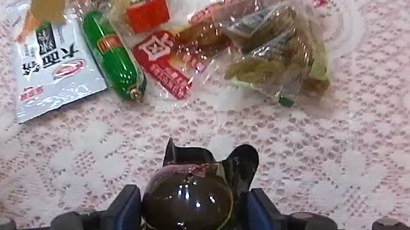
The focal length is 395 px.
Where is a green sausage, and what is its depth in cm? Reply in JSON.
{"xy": [115, 54], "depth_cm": 23.9}
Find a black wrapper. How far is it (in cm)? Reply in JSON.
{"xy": [187, 208], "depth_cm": 12.6}
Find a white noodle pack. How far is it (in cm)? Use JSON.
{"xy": [53, 65], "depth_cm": 25.9}
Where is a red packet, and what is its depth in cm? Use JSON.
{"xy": [168, 58], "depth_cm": 25.4}
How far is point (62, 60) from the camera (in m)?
0.260
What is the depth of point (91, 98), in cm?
24.8
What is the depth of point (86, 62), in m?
0.256
